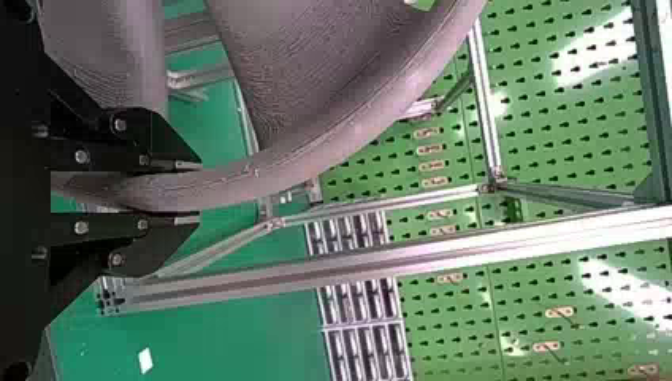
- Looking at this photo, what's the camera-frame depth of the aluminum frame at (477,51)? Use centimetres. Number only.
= 57.5
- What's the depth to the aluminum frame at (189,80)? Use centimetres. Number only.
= 39.9
